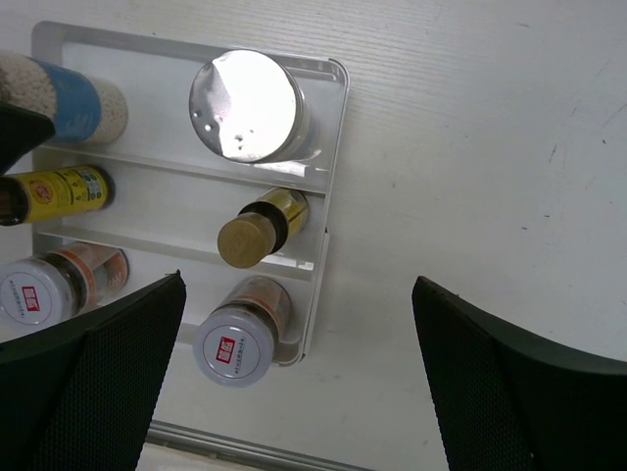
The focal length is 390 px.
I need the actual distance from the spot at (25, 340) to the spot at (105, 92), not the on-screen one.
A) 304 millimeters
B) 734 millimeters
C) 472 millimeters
A) 304 millimeters
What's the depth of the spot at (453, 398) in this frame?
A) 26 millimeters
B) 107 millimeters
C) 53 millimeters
B) 107 millimeters
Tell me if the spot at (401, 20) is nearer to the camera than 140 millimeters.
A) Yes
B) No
B) No
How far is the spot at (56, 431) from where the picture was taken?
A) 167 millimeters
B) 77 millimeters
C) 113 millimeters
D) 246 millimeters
B) 77 millimeters
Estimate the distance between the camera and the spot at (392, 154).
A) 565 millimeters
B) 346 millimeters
B) 346 millimeters
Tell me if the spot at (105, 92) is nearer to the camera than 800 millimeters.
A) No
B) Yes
B) Yes
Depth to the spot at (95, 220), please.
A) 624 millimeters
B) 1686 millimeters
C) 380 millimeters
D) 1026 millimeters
C) 380 millimeters
